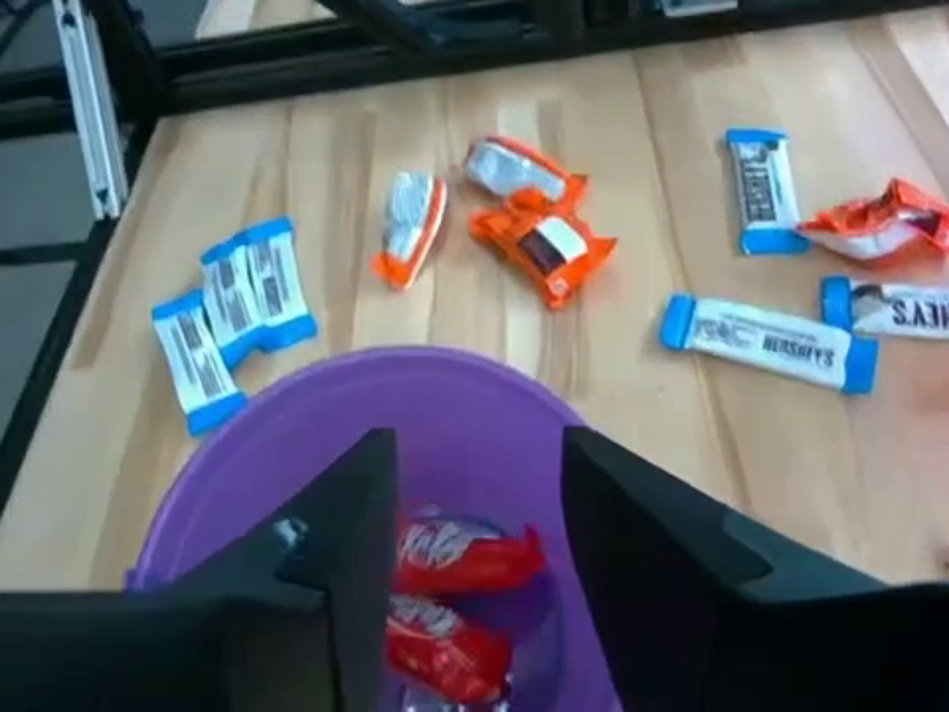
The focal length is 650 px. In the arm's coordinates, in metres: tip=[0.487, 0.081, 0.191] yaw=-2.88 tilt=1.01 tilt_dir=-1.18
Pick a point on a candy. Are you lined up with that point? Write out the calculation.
Candy: pixel (768, 339)
Going straight down, the gripper lands at: (557, 669)
Gap right in the image ≈ 0.117 m
Gap up in the image ≈ 0.139 m
Image right, in the arm's axes = (cos(yaw), sin(yaw)) = (cos(-2.88), sin(-2.88)) = (-0.966, -0.259)
Image up, in the arm's axes = (-sin(yaw), cos(yaw)) = (0.259, -0.966)
Move = gap right × image right + gap up × image up = 0.117 × (-0.966, -0.259) + 0.139 × (0.259, -0.966) = (-0.077, -0.165) m
Target = tip + move = (0.487, 0.081) + (-0.077, -0.165) = (0.410, -0.084) m
Distance to move = √((-0.077)² + (-0.165)²) = 0.182 m
Lined up (within 0.02 m)? 0.182 ≥ 0.02, so no
